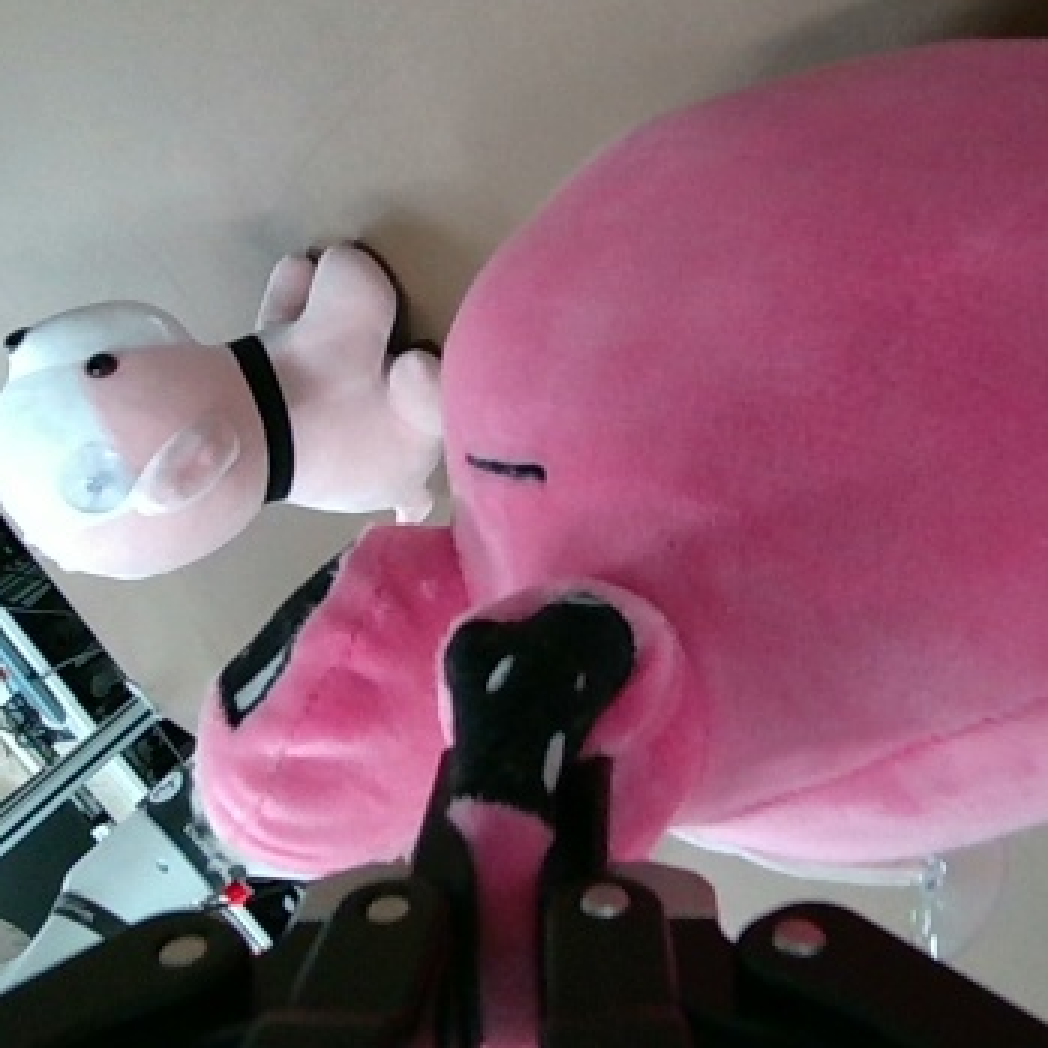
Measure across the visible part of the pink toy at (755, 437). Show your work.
Real size ≈ 13.1 cm
Opposite edges: (619, 146), (948, 848)
Size in the image = √((948 − 619)² + (848 − 146)²) = 775 px
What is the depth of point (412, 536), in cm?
20.4
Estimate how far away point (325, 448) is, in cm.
49.1
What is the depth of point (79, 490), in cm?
42.9
